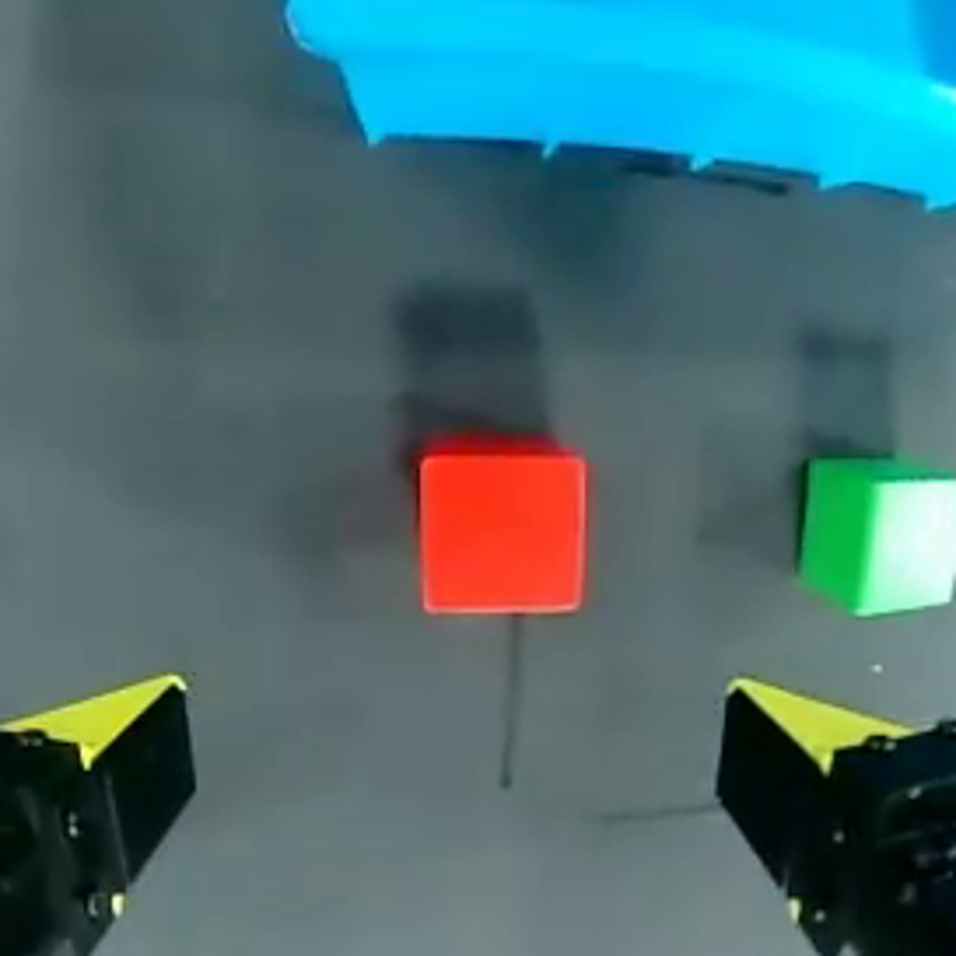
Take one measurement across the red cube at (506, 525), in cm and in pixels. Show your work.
Real size ≈ 2.9 cm
Edges: (421, 525), (583, 525)
Size in the image = 583 − 421 = 162 px
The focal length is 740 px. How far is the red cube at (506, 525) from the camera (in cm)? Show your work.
Distance from the camera = focal length × real size ÷ size in the image = 740 × 2.9 ÷ 162 = 13.2 cm
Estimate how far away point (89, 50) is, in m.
0.14
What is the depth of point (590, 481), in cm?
15.9
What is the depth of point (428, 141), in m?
0.15
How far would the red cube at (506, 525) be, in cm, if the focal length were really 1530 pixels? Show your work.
Distance from the camera = focal length × real size ÷ size in the image = 1530 × 2.9 ÷ 162 = 27.4 cm
